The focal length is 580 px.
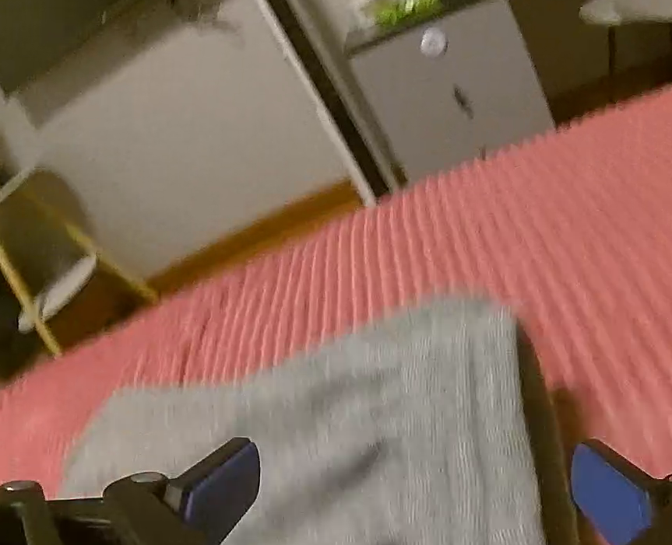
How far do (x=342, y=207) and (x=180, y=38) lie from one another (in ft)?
2.693

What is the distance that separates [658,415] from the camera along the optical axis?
22.3 centimetres

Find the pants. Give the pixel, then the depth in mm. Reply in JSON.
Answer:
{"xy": [375, 466], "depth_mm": 206}

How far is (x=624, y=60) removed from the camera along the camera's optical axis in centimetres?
141.3

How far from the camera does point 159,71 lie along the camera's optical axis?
1846 millimetres

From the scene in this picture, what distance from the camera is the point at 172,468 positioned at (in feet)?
0.913

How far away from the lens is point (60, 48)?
5.626 feet

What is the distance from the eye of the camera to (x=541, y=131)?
1.359m

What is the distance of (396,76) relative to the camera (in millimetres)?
1334

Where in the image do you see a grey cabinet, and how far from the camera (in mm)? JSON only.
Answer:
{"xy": [454, 94], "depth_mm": 1340}

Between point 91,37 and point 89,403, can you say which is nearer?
point 89,403

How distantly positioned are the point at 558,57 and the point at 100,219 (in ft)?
5.658

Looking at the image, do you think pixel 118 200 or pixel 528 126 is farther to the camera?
pixel 118 200

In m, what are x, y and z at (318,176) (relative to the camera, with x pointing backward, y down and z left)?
(-1.977, -0.330, 0.063)

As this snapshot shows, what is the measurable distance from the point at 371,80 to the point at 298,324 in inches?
41.03

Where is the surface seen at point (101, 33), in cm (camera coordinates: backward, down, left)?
(-178.3, -83.7, 84.2)

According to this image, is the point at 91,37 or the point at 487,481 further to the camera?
the point at 91,37

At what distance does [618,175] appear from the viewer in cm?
38.2

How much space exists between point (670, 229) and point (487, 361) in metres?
0.193
